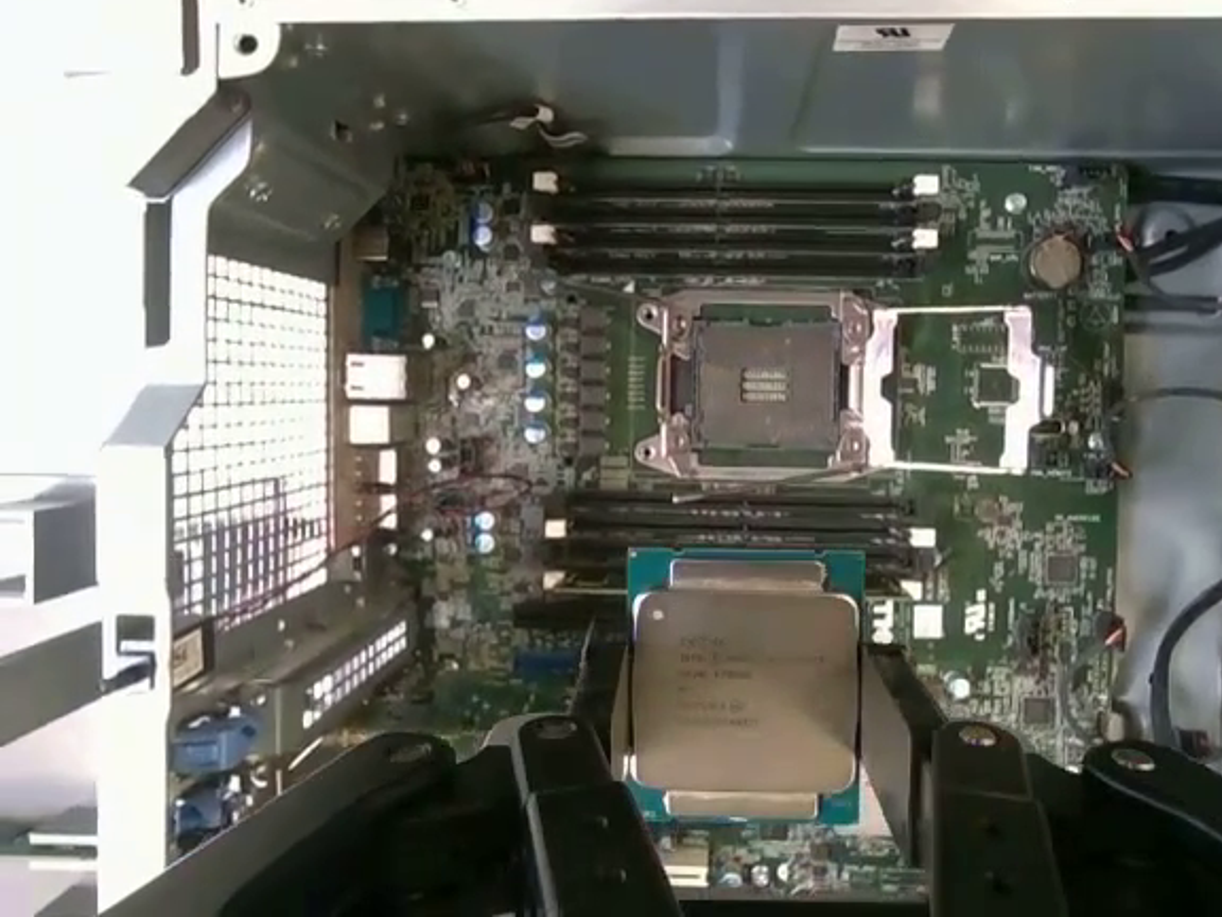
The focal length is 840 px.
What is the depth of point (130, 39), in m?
0.195
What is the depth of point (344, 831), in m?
0.088
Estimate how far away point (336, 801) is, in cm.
9.2
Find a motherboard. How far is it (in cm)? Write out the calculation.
Position in the image: (860, 355)
Endpoints: (398, 451), (1119, 464)
Span in the image = sqrt((1119 - 398)^2 + (464 - 451)^2) = 721 px
Physical span ≈ 28.7 cm
Depth = focal length * physical span / span in the image = 840 * 28.7 / 721 = 33.4 cm
